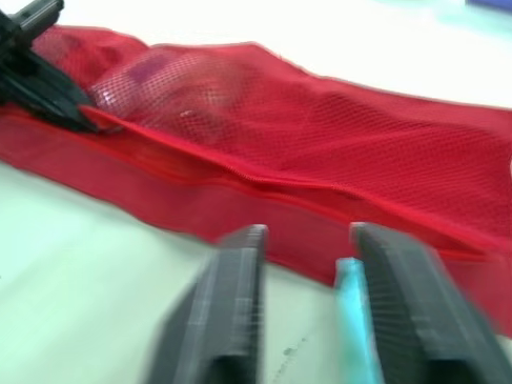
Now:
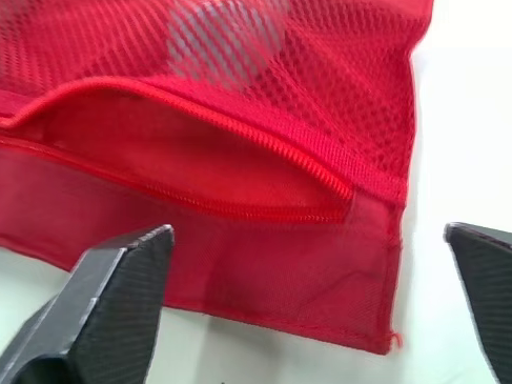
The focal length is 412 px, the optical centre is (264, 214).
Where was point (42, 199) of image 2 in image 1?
[287, 225]
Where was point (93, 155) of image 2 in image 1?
[321, 205]
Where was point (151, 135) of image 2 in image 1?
[360, 201]
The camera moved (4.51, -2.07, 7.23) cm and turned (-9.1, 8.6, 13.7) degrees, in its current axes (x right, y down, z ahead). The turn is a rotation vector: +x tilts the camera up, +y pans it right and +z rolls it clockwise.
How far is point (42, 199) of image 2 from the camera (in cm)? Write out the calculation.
Match in image 1: (287, 225)
Lens distortion: small
Corrected for the turn = (287, 225) rotated by (9.1, -8.6, -13.7) degrees = (219, 161)
Parallax in x = 219 - 42 = 177 px
Pixels from centre = 219 - 264 = -45 px
Depth = (focal length × move right - pixels from centre × move ahead) / parallax = (412 × 4.51 - (-45) × 7.23) / 177 = (1858.12 - (-325.35)) / 177 = 2183.47 / 177 = 12.3 cm
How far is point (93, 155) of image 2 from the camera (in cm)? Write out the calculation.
Match in image 1: (321, 205)
Lens distortion: small
Corrected for the turn = (321, 205) rotated by (9.1, -8.6, -13.7) degrees = (248, 134)
Parallax in x = 248 - 93 = 155 px
Pixels from centre = 248 - 264 = -16 px
Depth = (focal length × move right - pixels from centre × move ahead) / parallax = (412 × 4.51 - (-16) × 7.23) / 155 = (1858.12 - (-115.68)) / 155 = 1973.8 / 155 = 12.7 cm
